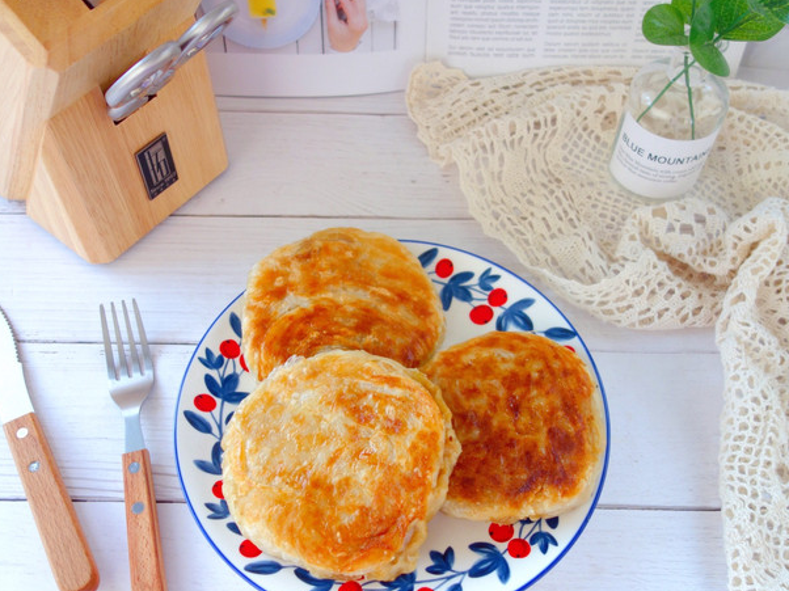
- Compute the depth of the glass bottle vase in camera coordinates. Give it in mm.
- 643 mm
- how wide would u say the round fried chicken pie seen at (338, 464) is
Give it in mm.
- 106 mm
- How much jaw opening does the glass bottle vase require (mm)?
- 53 mm
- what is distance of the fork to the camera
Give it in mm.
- 552 mm
